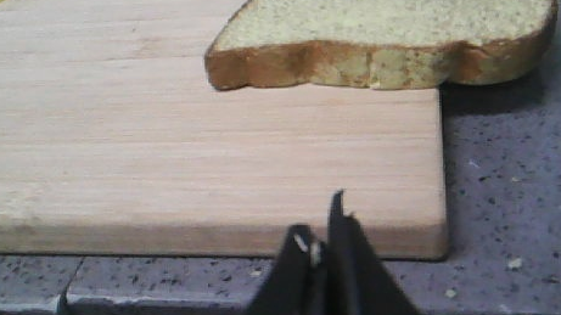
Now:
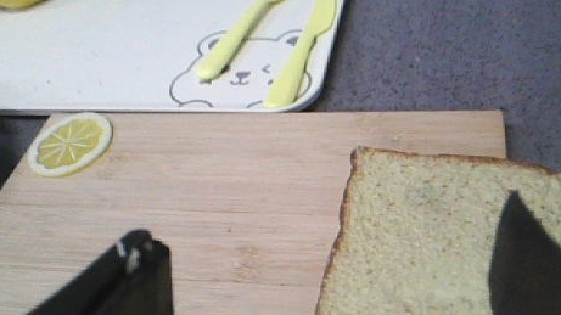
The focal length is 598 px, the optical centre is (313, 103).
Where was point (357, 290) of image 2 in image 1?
[260, 27]
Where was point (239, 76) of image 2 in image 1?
out of view
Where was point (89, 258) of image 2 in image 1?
out of view
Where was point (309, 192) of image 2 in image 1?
[225, 2]
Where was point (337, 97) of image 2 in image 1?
out of view
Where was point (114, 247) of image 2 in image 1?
on the gripper
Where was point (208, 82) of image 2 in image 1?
out of view
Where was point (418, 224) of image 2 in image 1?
out of view
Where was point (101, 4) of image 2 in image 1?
out of view
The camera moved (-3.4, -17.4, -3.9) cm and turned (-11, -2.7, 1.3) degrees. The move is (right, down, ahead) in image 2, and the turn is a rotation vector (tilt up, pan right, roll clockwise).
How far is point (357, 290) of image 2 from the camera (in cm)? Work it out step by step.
Match in image 1: (260, 27)
Lens distortion: small
Without the rotation = (260, 27) rotated by (11, 2.7, -1.3) degrees = (284, -93)
Shift in y = -93 - 290 = -383 px
Pixels from centre = -93 - 103 = -196 px
Depth = (focal length * move down - pixels from centre * move ahead) / shift = (598 * (-17.4) - (-196) * (-3.9)) / (-383) = (-10405.2 - 764.4) / (-383) = -11169.6 / (-383) = 29.2 cm
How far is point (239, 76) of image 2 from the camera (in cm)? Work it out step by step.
Match in image 1: out of view, so can't triangulate
Estimated depth ~ 47.4 cm
